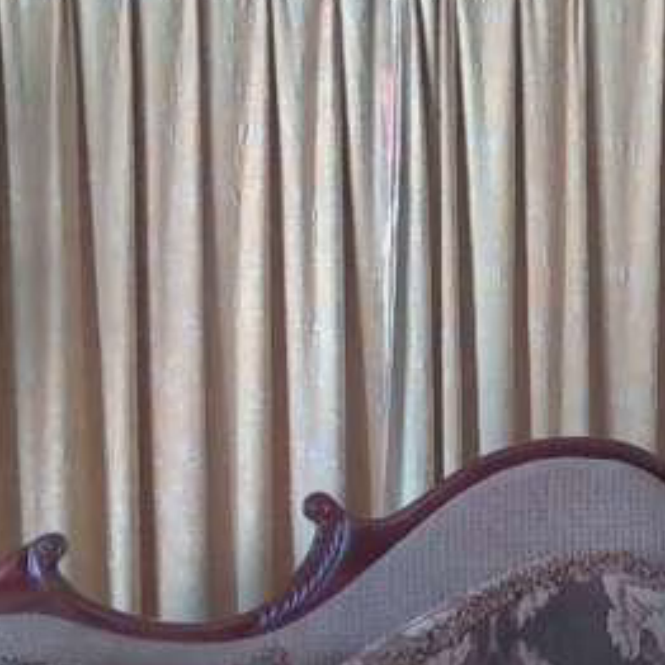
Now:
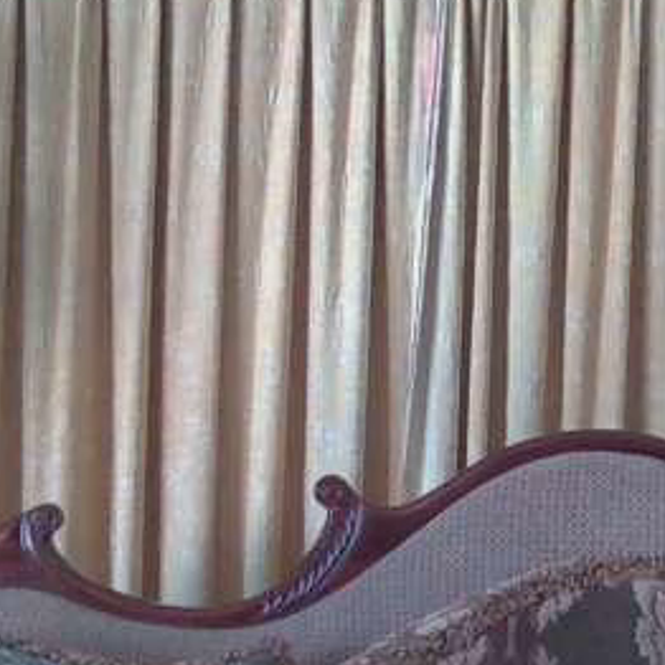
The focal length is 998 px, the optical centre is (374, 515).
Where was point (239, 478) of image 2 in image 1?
[229, 499]
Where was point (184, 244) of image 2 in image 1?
[165, 280]
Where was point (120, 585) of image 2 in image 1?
[121, 605]
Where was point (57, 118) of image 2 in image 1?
[38, 166]
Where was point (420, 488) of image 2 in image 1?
[401, 500]
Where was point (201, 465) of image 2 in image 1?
[193, 489]
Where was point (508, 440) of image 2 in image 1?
[482, 450]
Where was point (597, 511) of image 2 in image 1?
[567, 513]
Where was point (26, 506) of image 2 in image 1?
[29, 535]
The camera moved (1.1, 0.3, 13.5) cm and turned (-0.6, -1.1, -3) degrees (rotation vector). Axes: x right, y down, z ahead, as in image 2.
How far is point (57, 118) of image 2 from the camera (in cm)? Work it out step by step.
In image 1: (38, 166)
Lens distortion: small
Corrected for the turn = (38, 166) rotated by (0.6, 1.1, 3) degrees = (77, 140)
Parallax in y = 140 - 118 = 22 px
Pixels from centre = 140 - 515 = -375 px
Depth = (focal length * move down - pixels from centre * move ahead) / parallax = (998 * 0.3 - (-375) * 13.5) / 22 = (299.4 - (-5062.5)) / 22 = 5361.9 / 22 = 243.7 cm
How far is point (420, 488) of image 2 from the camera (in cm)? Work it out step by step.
In image 1: (401, 500)
Lens distortion: small
Corrected for the turn = (401, 500) rotated by (0.6, 1.1, 3) degrees = (421, 491)
Parallax in y = 491 - 488 = 3 px, too small to triangulate
Depth ~ 239.6 cm
